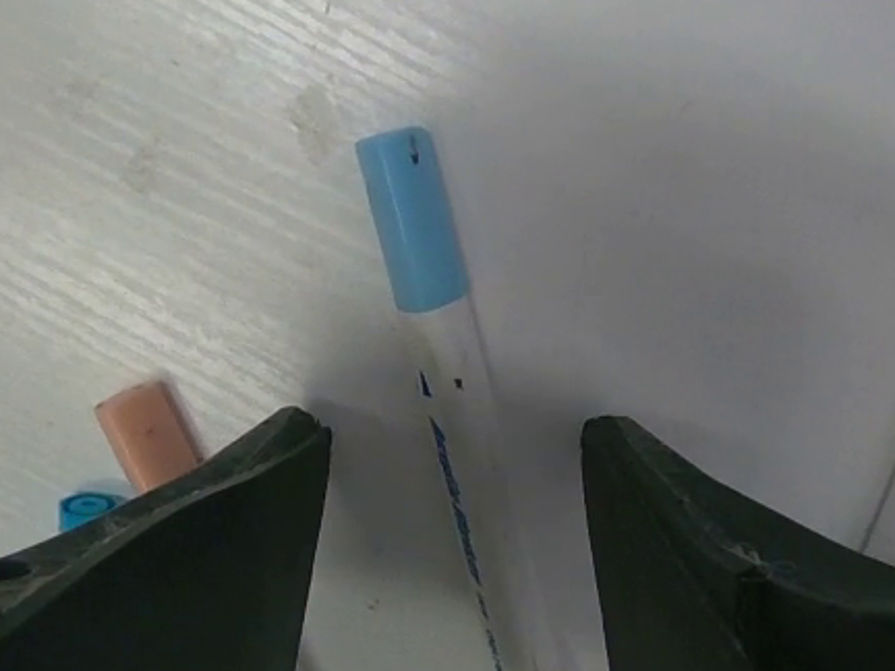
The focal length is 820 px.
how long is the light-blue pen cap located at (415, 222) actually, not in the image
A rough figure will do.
approximately 3cm

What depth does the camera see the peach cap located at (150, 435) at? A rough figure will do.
approximately 15cm

